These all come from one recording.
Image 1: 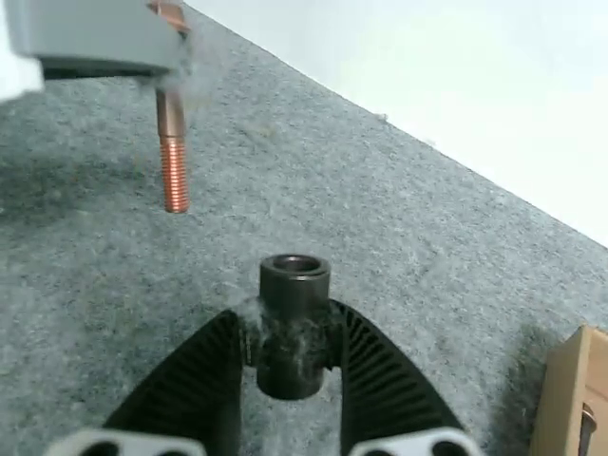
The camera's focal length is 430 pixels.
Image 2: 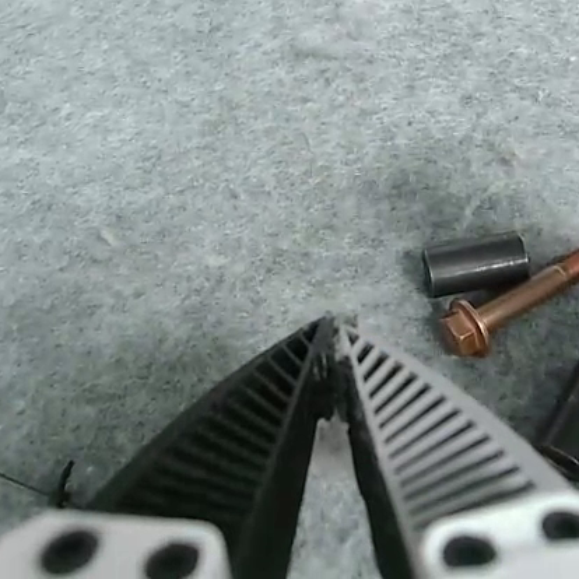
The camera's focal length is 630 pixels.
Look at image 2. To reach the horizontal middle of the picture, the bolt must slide left.
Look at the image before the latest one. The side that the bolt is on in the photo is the left.
